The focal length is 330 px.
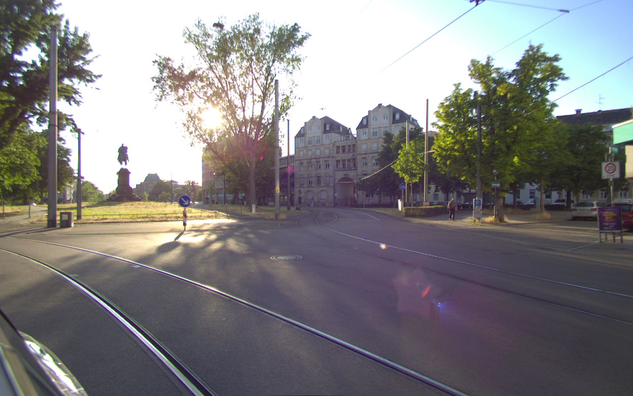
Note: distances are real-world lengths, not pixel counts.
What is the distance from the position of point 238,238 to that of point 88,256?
491cm

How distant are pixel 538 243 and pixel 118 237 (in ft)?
50.7

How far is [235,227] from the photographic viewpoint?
17754 millimetres

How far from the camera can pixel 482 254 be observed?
8.57m

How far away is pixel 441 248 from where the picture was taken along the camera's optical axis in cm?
971

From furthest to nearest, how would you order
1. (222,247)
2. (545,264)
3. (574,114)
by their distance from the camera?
(574,114), (222,247), (545,264)

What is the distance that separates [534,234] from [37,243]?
19.3 meters

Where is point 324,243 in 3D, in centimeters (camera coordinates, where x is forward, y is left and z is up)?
(1107, -45, -153)

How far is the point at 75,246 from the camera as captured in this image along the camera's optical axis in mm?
10850

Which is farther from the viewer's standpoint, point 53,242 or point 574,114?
point 574,114

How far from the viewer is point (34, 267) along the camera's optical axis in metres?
7.25

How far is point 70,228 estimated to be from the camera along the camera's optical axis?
17.5 meters

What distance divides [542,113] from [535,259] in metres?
16.7

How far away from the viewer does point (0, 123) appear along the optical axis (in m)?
25.7

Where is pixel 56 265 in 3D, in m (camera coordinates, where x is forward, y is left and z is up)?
(7.37, 5.70, -1.49)

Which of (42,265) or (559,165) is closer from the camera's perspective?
(42,265)

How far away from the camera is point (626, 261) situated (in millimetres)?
7901

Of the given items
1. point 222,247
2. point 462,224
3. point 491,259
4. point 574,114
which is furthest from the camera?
point 574,114

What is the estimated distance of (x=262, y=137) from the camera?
140 ft

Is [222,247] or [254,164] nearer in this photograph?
[222,247]

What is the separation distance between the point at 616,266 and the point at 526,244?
400cm

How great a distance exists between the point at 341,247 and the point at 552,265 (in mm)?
5108

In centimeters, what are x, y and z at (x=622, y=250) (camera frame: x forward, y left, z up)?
(957, -904, -152)
